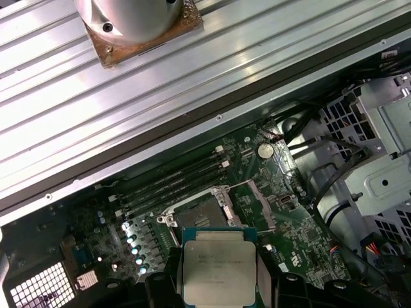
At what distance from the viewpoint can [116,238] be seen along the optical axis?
1.072 feet

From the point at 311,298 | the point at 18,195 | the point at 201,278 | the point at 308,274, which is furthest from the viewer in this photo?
the point at 308,274

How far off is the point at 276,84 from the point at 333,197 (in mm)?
223

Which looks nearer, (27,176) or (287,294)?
(287,294)

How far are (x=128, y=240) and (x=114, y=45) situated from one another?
26.7cm

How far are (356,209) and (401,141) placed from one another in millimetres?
80

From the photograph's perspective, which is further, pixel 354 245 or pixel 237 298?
pixel 354 245

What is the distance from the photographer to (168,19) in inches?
13.50

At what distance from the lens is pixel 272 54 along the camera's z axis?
1.187 ft

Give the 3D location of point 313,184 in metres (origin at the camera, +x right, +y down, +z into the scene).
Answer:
(0.146, 0.038, 0.343)

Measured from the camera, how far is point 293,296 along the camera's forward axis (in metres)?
0.094

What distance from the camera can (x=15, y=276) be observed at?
0.225 m

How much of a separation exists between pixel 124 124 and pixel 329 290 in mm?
321

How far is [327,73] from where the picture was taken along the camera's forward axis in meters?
0.188

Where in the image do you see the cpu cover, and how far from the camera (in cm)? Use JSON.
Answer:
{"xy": [256, 209], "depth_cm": 32.8}

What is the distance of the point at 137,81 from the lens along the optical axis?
364 millimetres

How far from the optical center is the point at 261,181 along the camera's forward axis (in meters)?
0.331

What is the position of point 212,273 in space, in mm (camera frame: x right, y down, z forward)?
(4, 67, 146)
